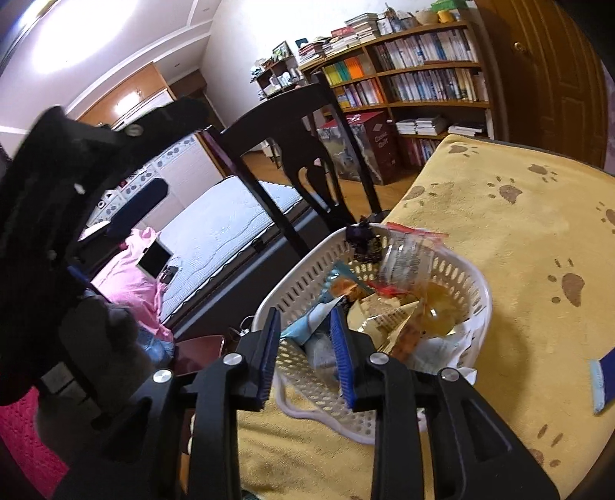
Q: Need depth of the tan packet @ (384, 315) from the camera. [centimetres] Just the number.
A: 14
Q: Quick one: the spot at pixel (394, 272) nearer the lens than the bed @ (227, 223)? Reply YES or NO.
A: YES
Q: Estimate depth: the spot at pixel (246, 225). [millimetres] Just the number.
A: 1347
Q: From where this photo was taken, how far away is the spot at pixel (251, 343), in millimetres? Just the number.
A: 89
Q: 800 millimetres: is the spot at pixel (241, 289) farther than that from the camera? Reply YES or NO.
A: YES
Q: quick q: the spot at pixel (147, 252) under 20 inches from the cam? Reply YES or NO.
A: NO
